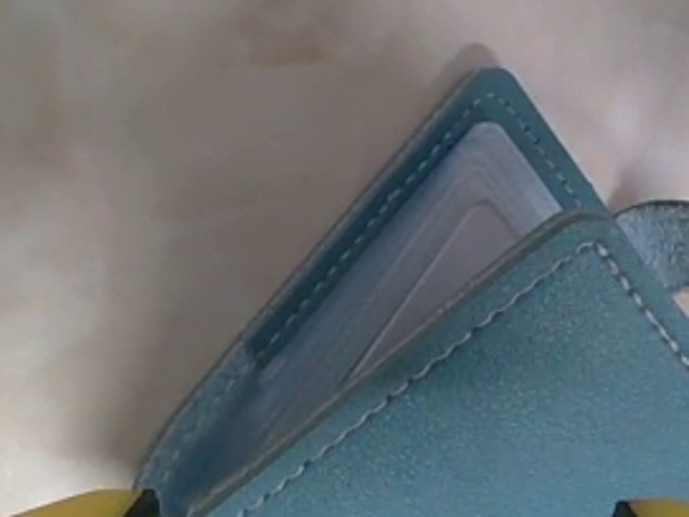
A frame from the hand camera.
(1) The surface at (378,320) and the surface at (583,497): distance? Roughly is fine.
Solution: 35 millimetres
(2) When you look at this picture and think about how far things are from the camera, which would you say is nearer, the surface at (586,181) or the surface at (583,497)?
Solution: The surface at (583,497) is nearer the lens.
(3) What's the distance to the surface at (330,262) from the camera position? Roughly is fine.
Solution: I'd estimate 142 millimetres.
(4) what depth is the surface at (94,363) at
Roughly is fine.
Solution: Maybe 128 millimetres.
(5) Can you tell how far the surface at (211,120) is from the camera? Roughly is fine.
Solution: Roughly 131 millimetres from the viewpoint.
(6) depth of the surface at (685,67)
Roughly is fine.
Solution: The camera is 181 millimetres from the surface at (685,67).
(7) What's the distance from my viewpoint to the surface at (378,320)? Roughly is fine.
Solution: The depth is 138 millimetres.
